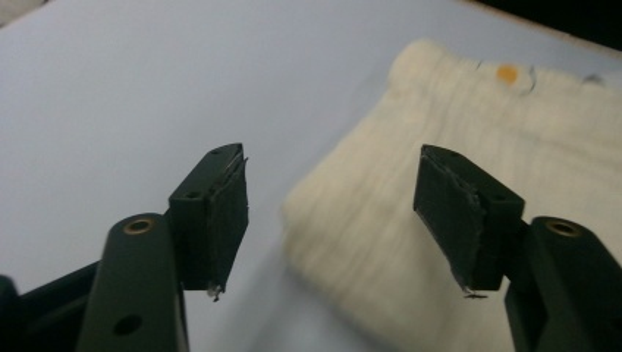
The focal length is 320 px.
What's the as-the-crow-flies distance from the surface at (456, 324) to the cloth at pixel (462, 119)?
~0.105 m
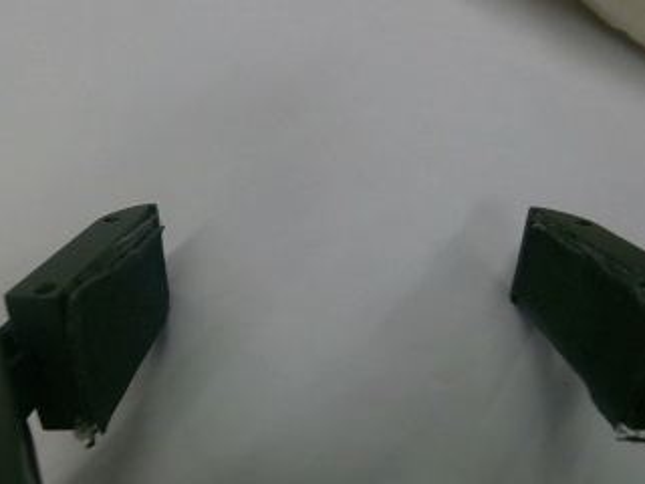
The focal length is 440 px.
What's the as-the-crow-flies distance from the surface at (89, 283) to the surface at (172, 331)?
~0.033 m
